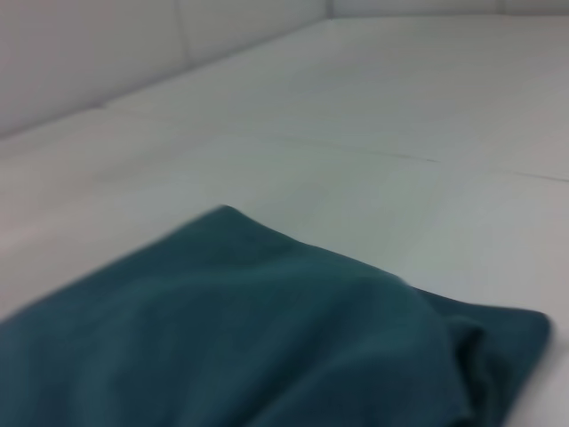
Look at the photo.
How far from the camera would you say point (500, 358) is? Answer in a sentence. The depth of point (500, 358) is 0.261 meters.
How far from the camera would you say point (540, 160) is? Answer in a sentence. The depth of point (540, 160) is 0.447 meters.
How far from the camera would you say point (460, 31) is? Answer in a sentence. The depth of point (460, 31) is 0.899 meters.
